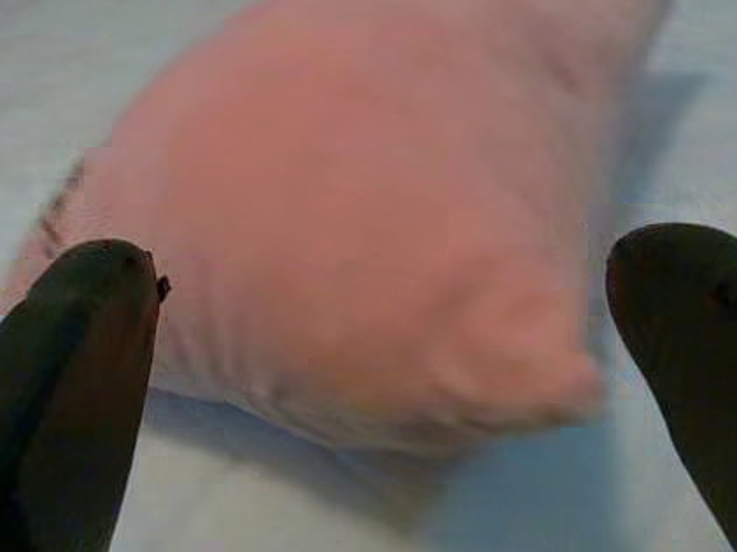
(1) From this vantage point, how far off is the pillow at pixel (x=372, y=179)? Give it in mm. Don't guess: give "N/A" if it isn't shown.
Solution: ~226 mm
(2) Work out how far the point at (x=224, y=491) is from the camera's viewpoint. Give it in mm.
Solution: ~279 mm
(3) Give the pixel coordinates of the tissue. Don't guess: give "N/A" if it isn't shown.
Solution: N/A
